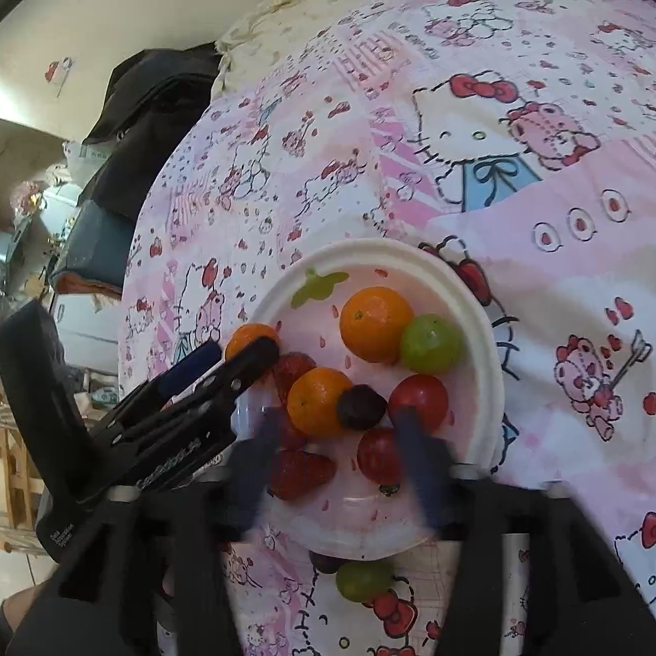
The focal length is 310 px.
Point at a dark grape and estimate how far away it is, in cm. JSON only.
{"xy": [362, 406], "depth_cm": 15.9}
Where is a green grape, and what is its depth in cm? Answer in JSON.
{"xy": [365, 581], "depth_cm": 13.7}
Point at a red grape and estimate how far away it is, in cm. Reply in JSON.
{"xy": [377, 457], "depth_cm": 15.5}
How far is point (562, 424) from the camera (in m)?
0.11
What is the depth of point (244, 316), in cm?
26.1
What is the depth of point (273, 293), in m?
0.23
